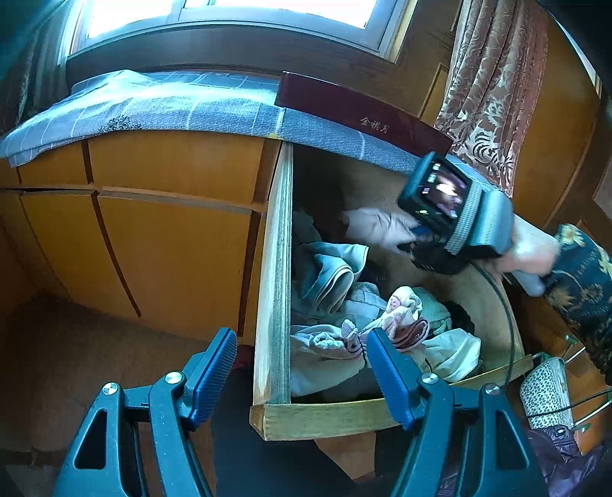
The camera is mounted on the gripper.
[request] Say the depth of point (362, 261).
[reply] 22.2 cm.
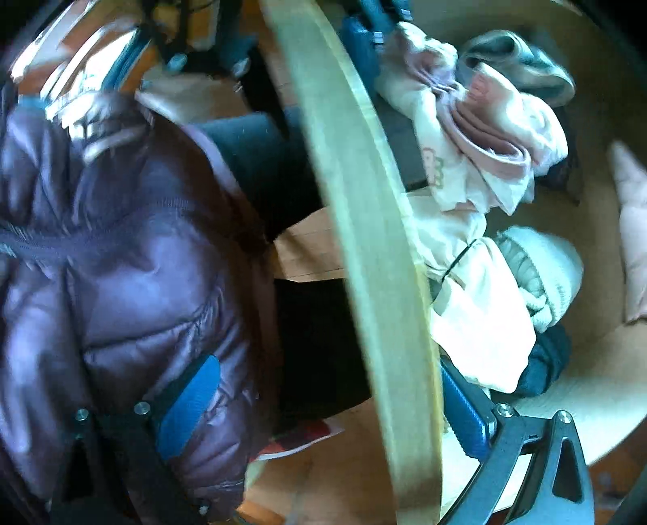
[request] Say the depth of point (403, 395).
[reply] 6.5 cm.
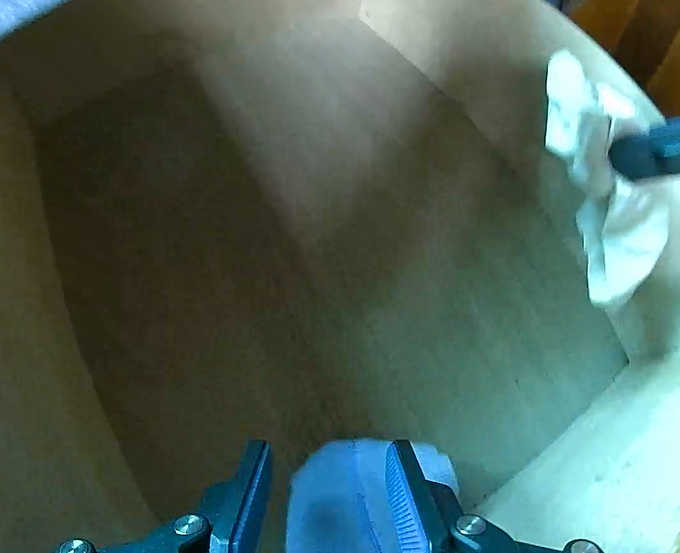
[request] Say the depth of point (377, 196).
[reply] 22.6 cm.
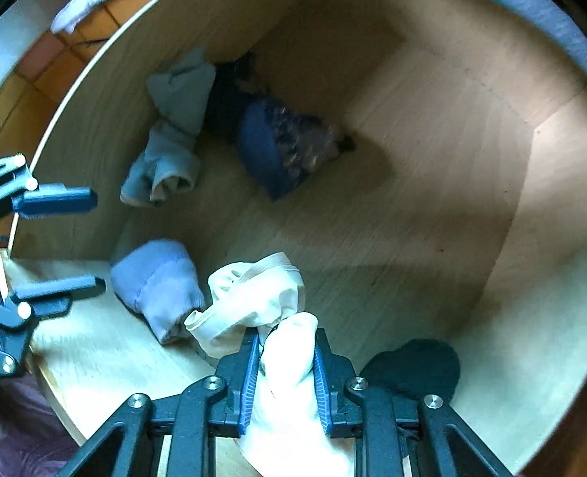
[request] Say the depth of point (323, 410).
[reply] 6.8 cm.
